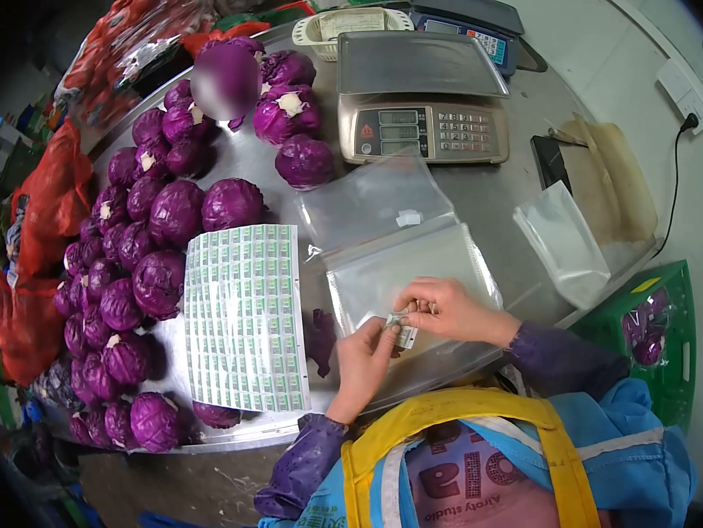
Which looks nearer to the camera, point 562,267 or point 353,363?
point 353,363

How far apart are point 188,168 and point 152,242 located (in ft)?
0.613

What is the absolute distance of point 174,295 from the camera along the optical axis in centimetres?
40.5

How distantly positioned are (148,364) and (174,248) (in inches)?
10.31

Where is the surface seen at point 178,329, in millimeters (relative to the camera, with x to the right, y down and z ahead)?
(-369, 137, 481)

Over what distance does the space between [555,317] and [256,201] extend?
23.35 inches

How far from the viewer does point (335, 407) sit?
0.989 ft

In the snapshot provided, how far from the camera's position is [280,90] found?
42.3 cm

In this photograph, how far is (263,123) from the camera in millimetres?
429

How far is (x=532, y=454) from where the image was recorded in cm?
14.0

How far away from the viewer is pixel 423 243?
1.499ft

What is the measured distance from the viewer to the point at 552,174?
31.87 inches

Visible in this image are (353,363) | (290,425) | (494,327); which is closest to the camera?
(494,327)

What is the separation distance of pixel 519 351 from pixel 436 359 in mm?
186

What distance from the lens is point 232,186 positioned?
417 millimetres

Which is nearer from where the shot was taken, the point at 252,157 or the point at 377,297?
the point at 377,297

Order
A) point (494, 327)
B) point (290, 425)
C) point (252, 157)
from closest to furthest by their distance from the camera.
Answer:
point (494, 327)
point (290, 425)
point (252, 157)

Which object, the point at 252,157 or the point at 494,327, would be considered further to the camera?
the point at 252,157

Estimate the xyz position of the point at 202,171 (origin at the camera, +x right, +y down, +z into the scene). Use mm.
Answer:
(-358, -221, 551)

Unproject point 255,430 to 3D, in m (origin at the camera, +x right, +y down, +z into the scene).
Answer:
(-0.186, 0.312, 0.422)

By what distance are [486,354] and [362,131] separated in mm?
461

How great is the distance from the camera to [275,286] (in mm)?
383

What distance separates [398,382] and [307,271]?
253 millimetres
